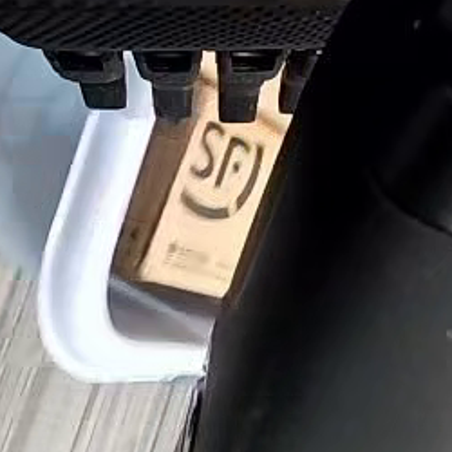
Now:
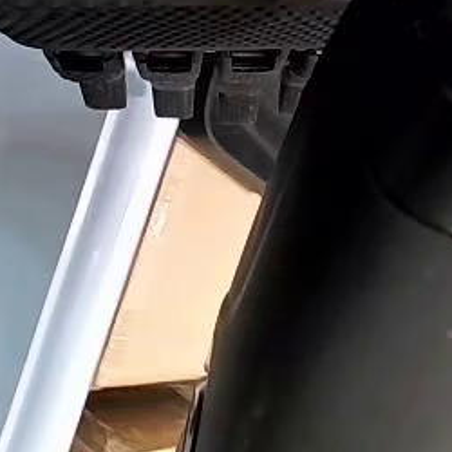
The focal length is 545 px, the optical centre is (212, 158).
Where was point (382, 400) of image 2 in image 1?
on the gripper
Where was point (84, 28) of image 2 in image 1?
on the gripper
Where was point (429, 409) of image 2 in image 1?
on the gripper
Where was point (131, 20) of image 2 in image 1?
on the gripper
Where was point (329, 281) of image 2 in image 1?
on the gripper
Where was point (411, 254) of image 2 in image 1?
on the gripper
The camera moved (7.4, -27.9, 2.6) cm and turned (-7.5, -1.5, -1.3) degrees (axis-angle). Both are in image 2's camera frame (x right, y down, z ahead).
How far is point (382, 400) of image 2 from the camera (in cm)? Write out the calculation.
In image 1: it moves with the camera, so can't triangulate
Depth by eye ≈ 6.6 cm
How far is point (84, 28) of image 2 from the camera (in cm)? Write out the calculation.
In image 1: it moves with the camera, so can't triangulate
Depth by eye ≈ 9.1 cm
